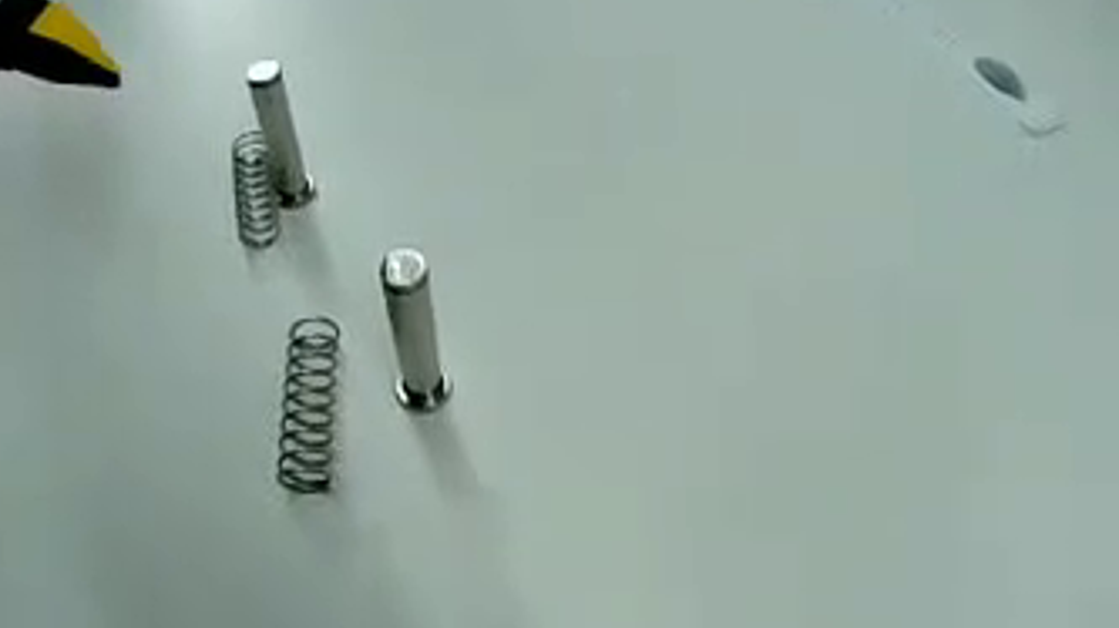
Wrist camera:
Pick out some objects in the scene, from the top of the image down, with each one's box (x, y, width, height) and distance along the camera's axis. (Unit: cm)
metal spring: [232, 131, 47, 118], 23.9 cm
metal spring: [276, 316, 67, 178], 19.8 cm

